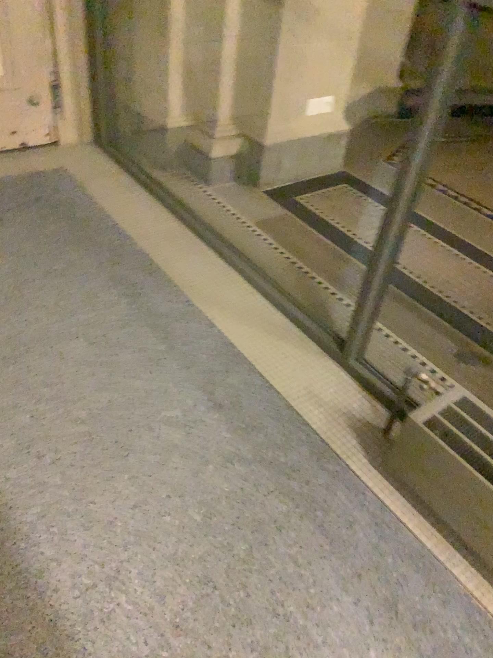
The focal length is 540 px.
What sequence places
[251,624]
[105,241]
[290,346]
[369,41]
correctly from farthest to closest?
[369,41] → [105,241] → [290,346] → [251,624]

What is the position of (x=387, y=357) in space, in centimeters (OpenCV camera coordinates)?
(47, 12, 181)

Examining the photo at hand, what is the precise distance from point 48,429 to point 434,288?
1.68 m

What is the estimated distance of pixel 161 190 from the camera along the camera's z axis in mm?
2734

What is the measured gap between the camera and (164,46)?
266 cm

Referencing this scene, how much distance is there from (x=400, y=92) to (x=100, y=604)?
3.81 meters

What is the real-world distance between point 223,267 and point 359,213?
3.01 feet

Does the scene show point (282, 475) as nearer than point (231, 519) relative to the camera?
No

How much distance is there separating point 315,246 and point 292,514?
1377 millimetres

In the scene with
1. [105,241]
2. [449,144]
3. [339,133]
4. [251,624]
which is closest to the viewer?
[251,624]

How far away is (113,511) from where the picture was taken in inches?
54.8

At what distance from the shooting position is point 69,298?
2029mm

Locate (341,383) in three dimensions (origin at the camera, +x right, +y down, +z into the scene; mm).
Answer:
(326, 207, 1848)

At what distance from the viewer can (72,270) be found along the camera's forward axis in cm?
217

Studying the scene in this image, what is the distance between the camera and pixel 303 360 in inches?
75.0

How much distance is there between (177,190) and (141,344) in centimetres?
114

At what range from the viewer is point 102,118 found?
310 cm

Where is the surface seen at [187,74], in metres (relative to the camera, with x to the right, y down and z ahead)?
(-0.29, -1.23, 2.72)

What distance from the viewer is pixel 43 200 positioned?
2572 millimetres

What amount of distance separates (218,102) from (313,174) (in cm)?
67

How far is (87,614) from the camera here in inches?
47.3

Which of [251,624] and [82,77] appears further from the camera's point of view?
[82,77]

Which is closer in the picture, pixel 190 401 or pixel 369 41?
pixel 190 401
